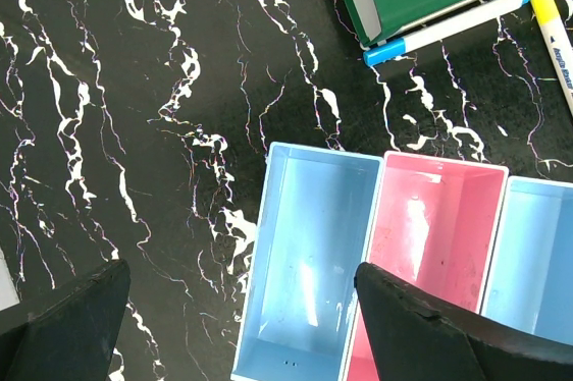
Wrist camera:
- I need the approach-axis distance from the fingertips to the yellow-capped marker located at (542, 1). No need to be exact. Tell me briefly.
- 23cm forward.
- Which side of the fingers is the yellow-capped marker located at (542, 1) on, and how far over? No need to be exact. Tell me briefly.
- Should be 22cm to the right.
